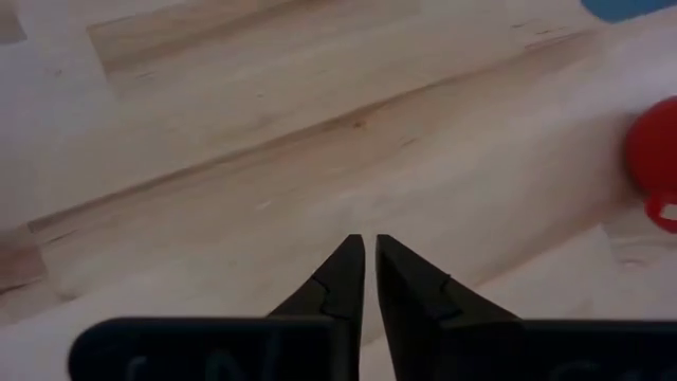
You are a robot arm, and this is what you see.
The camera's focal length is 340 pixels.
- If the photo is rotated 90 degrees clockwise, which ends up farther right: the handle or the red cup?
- the red cup
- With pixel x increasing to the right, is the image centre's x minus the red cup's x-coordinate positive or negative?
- negative
